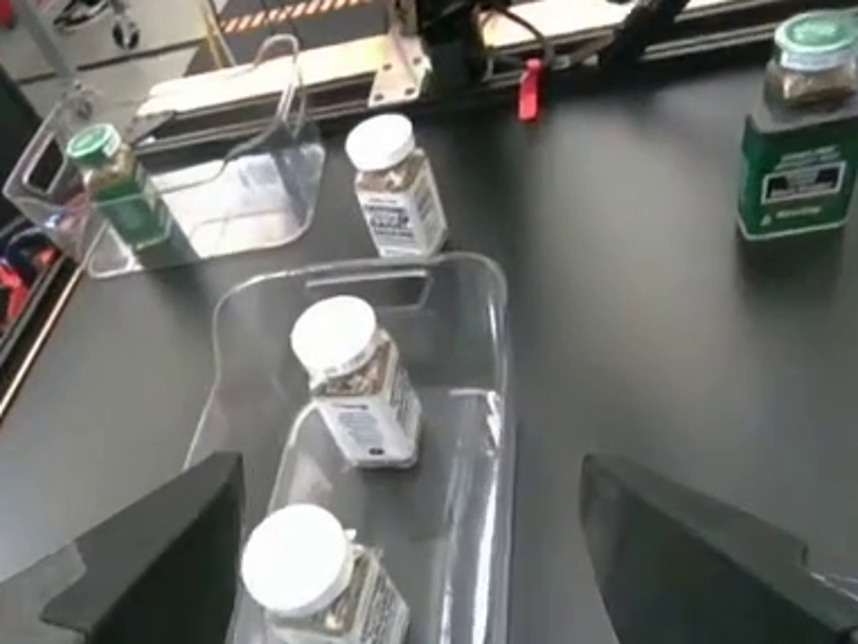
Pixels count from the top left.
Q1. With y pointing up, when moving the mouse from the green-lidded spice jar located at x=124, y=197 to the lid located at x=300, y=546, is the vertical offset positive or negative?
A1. negative

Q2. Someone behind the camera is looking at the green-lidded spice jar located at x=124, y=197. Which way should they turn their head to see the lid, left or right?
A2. right

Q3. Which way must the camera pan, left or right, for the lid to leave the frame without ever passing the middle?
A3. right

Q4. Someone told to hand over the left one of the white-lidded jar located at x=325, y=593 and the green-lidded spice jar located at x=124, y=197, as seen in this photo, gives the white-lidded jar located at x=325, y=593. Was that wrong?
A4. yes

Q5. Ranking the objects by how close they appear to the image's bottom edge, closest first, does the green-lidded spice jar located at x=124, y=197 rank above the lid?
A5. no

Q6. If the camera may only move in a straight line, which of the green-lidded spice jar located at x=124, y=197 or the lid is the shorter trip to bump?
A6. the lid

